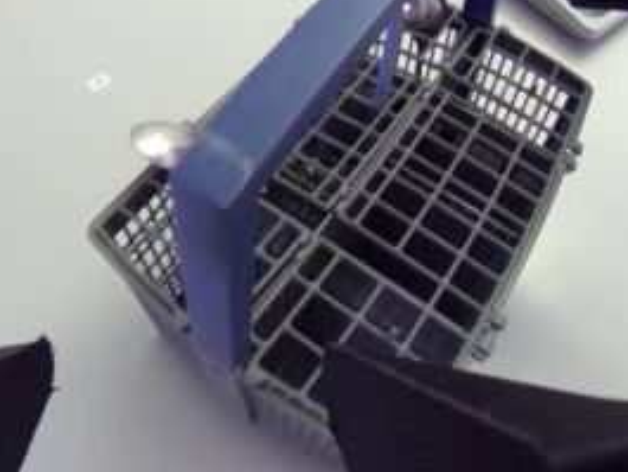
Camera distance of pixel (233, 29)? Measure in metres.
0.437 metres.
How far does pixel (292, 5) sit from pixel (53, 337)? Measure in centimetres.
34.6 centimetres.
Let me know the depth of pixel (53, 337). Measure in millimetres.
296 millimetres.
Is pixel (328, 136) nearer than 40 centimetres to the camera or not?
Yep.
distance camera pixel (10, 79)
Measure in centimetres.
40.5 centimetres.
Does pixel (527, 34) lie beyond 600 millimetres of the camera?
Nope.
